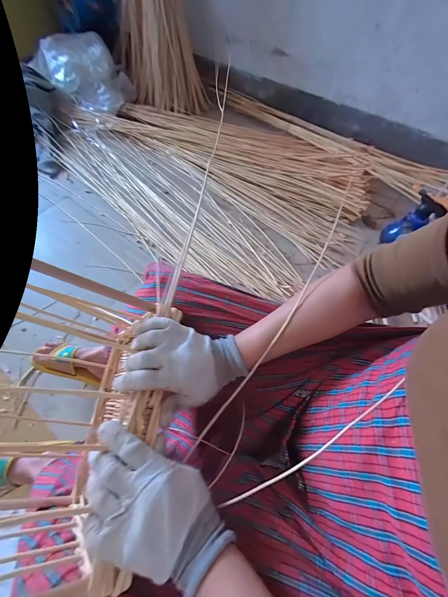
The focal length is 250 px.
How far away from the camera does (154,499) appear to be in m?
0.246

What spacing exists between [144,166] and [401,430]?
4.365 feet

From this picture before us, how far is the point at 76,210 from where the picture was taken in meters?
1.056

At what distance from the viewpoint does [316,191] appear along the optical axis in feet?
3.572

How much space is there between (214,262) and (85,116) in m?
1.069

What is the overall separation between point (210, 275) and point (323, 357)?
610 mm

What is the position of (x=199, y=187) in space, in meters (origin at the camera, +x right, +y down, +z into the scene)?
(-0.112, -0.500, 1.143)

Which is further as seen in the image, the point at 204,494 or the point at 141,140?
the point at 141,140

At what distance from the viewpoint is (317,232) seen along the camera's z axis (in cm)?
104.4

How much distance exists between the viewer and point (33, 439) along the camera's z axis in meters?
0.664

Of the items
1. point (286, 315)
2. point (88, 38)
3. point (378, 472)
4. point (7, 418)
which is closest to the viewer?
point (378, 472)

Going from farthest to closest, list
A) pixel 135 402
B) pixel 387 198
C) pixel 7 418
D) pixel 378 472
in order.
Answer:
pixel 387 198 → pixel 7 418 → pixel 135 402 → pixel 378 472

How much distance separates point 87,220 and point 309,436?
1.091 m

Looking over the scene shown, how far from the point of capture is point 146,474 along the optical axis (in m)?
0.261

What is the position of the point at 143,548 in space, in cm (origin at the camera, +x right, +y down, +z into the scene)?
(-7.5, 23.2, 23.6)

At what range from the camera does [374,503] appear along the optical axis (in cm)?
25.0

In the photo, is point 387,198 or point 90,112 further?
point 90,112

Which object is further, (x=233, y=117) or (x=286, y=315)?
(x=233, y=117)

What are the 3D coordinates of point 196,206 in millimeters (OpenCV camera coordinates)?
(-118, -397, 1101)

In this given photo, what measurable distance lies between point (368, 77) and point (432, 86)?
25.4cm

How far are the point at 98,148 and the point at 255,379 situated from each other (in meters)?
1.352

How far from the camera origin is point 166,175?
1.173 metres

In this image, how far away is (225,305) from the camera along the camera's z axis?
1.360 ft
